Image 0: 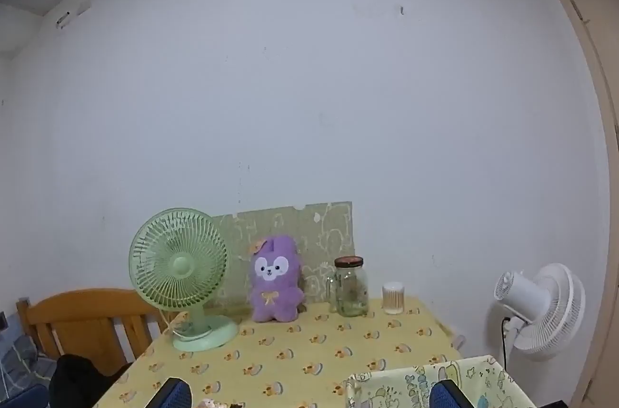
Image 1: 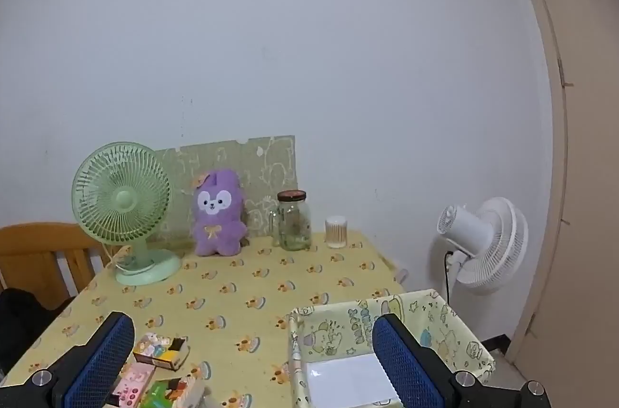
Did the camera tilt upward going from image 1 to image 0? yes
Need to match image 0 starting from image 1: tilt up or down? up
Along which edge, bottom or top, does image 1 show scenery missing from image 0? bottom
